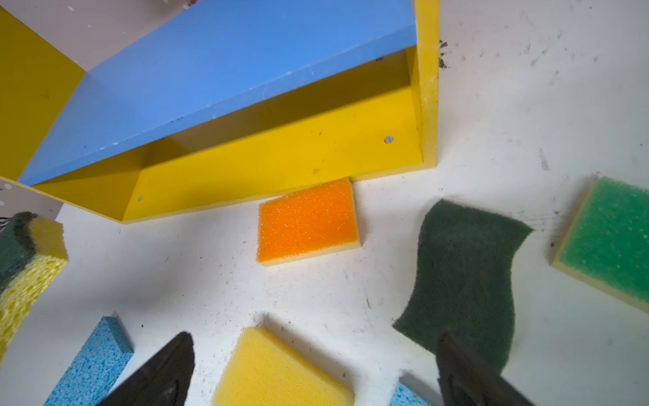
sensor-to-smooth painted shelf at (231, 65) distance = 0.204 m.
camera range to the scuffed matt table at (532, 103) = 0.247 m.
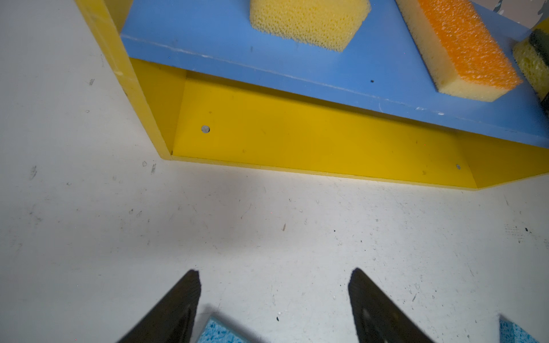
sensor-to-yellow bottom level at (297, 139) distance = 0.264 m.
camera range to pixel (482, 87) = 0.153 m.
